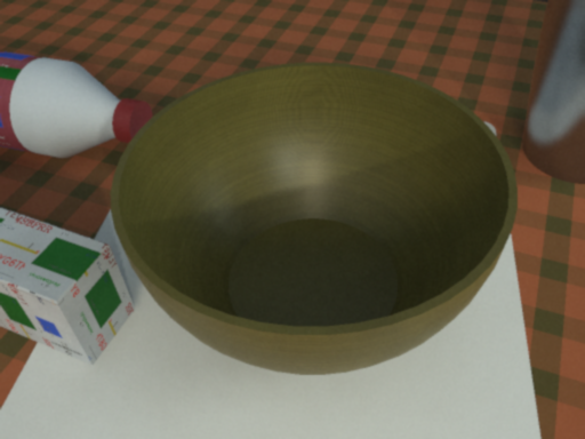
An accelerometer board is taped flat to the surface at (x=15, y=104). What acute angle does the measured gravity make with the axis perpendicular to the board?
53 degrees.

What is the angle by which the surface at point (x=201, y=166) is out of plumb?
24 degrees.

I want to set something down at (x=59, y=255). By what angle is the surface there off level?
0 degrees.

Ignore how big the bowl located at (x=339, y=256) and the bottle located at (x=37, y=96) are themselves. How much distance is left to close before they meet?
2.9 in.

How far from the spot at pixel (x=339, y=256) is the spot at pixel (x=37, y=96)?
8.7 in.

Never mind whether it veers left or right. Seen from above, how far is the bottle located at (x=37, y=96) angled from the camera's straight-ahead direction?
70 degrees.

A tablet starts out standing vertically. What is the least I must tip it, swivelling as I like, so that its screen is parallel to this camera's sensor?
46 degrees.

